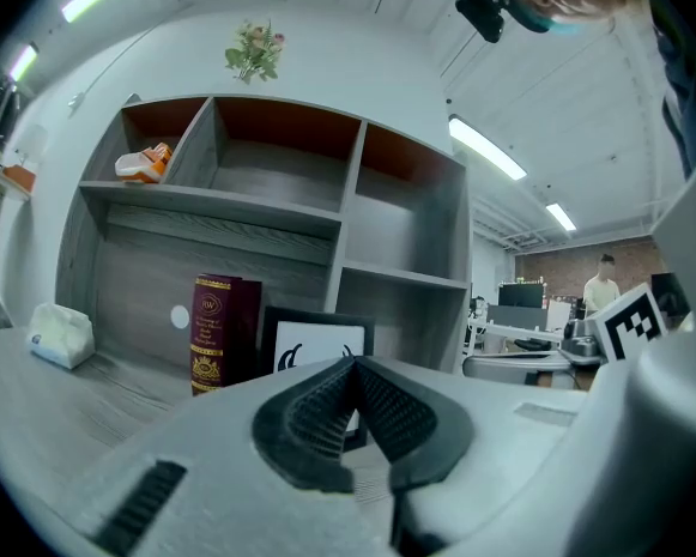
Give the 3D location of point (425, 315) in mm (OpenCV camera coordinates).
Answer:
(187, 91, 411)

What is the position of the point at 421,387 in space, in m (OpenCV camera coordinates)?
(0.032, 0.048, 0.070)

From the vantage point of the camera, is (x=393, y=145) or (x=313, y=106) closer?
(x=313, y=106)

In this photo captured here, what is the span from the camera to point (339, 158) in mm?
386

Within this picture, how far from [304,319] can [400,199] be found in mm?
374

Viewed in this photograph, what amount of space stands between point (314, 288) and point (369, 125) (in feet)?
1.11

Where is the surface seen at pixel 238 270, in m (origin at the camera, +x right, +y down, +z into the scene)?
(-0.219, -0.015, 0.331)

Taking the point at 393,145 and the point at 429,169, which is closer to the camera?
the point at 393,145

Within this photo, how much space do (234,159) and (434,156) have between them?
0.45 metres

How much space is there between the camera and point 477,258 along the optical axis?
11.354 ft

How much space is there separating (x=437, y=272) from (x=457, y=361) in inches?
7.76

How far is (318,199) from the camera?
37.5 centimetres

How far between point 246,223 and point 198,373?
271 mm

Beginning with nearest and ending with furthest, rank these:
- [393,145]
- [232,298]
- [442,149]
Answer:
[232,298] < [393,145] < [442,149]

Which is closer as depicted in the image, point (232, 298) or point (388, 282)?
point (232, 298)

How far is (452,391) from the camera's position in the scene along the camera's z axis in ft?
0.20

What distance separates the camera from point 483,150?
1212 mm

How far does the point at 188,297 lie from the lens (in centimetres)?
30.4

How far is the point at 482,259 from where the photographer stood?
11.479ft

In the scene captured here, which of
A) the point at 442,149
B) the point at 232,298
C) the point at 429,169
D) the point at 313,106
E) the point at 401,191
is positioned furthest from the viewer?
the point at 442,149

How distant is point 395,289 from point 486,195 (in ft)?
10.61

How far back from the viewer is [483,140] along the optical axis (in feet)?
3.63

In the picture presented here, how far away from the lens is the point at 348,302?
1.256 feet
